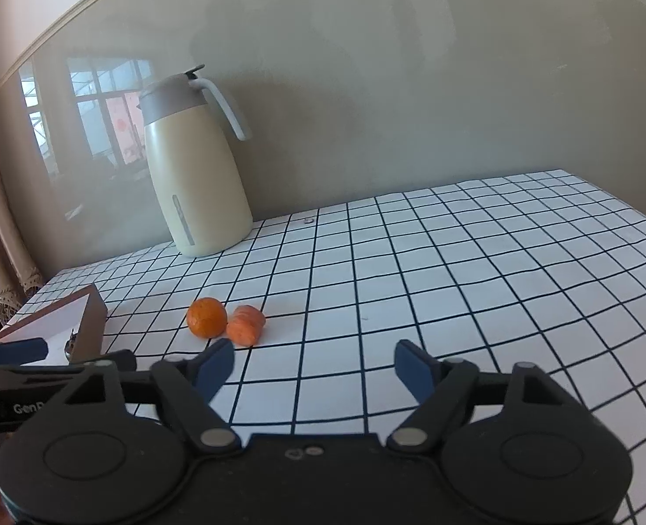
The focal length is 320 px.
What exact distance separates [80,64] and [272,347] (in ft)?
2.125

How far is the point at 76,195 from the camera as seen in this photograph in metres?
0.541

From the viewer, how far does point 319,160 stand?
0.509 metres

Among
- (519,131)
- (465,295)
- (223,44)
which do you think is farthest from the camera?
(519,131)

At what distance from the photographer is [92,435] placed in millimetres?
46

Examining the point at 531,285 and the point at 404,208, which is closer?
the point at 531,285

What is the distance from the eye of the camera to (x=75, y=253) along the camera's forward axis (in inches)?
23.72

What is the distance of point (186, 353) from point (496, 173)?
0.539 m

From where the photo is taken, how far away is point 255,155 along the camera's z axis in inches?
19.95

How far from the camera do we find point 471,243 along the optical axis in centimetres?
33.2

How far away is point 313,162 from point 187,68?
0.272 meters

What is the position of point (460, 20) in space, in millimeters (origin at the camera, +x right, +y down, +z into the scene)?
(223, -389, 383)

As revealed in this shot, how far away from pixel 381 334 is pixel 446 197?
0.290 meters

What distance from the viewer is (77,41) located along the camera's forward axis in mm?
390

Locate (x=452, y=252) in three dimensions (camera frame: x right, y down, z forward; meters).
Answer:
(0.137, -0.011, 0.327)

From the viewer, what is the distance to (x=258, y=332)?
0.268 meters

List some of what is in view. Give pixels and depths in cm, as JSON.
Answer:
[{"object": "tangerine", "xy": [207, 316], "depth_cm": 27.7}]

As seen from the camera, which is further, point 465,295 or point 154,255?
point 154,255
